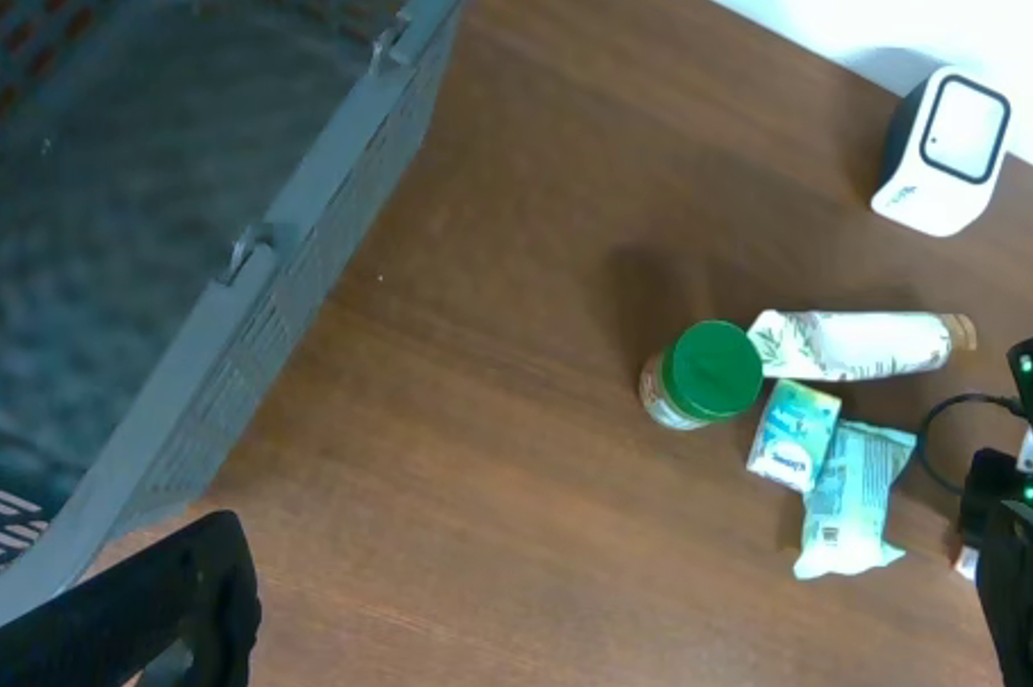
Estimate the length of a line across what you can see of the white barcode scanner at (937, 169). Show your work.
Real size ≈ 13.8 cm
Endpoints: (918, 227), (969, 76)
Apparent size = sqrt((969 - 918)^2 + (227 - 76)^2) = 159 px
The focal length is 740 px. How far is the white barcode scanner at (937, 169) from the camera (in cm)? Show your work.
Distance from the camera = focal length * real size / apparent size = 740 * 13.8 / 159 = 64.2 cm
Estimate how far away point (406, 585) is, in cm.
48.8
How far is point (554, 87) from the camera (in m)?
0.64
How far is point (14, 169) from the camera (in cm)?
49.3
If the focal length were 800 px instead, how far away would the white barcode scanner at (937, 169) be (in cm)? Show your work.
Distance from the camera = focal length * real size / apparent size = 800 * 13.8 / 159 = 69.4 cm
